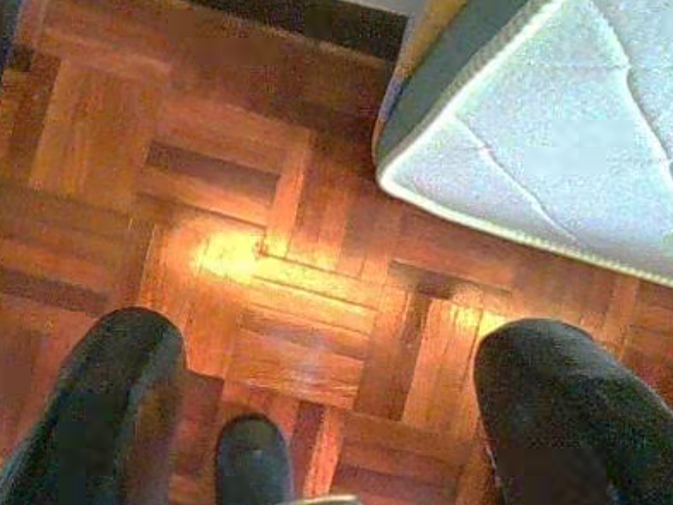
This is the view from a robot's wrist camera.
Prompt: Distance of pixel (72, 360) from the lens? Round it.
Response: 8 cm

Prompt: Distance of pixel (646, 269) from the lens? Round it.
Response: 66 cm

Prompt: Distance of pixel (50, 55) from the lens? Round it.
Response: 65 cm

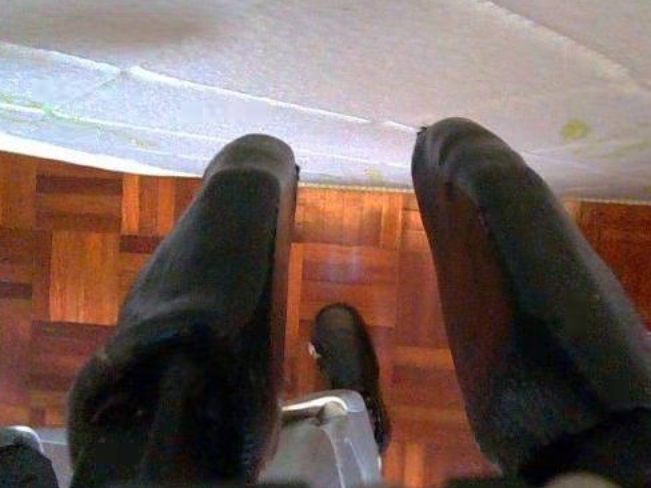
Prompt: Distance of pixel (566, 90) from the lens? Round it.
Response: 17 cm

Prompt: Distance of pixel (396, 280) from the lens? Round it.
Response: 70 cm

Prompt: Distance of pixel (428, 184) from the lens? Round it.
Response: 10 cm

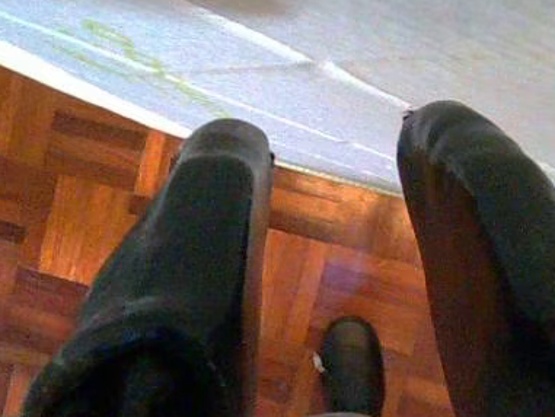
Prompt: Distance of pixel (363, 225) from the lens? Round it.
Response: 70 cm

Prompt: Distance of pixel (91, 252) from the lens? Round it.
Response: 78 cm

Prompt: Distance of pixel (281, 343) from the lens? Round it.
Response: 73 cm

